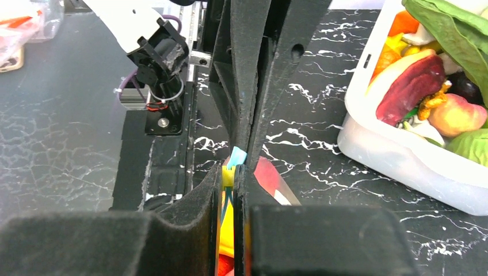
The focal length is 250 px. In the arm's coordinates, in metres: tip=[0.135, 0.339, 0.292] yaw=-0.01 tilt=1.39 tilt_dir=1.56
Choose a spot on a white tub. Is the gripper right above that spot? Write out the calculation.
White tub: pixel (444, 175)
Spot straight below the gripper: (233, 237)
Offset right in the picture: about 0.274 m
Offset up in the picture: about 0.055 m
Picture right, in the arm's axes = (cos(yaw), sin(yaw)) = (cos(-0.01), sin(-0.01)) = (1.000, -0.010)
Picture up, in the arm's axes = (-sin(yaw), cos(yaw)) = (0.010, 1.000)
Move = offset right * picture right + offset up * picture up = 0.274 * (1.000, -0.010) + 0.055 * (0.010, 1.000) = (0.275, 0.052) m
Goal = tip + move = (0.135, 0.339) + (0.275, 0.052) = (0.410, 0.391) m
Distance to move = sqrt(0.275^2 + 0.052^2) = 0.280 m
Lined up (within 0.02 m)? 0.280 >= 0.02, so no
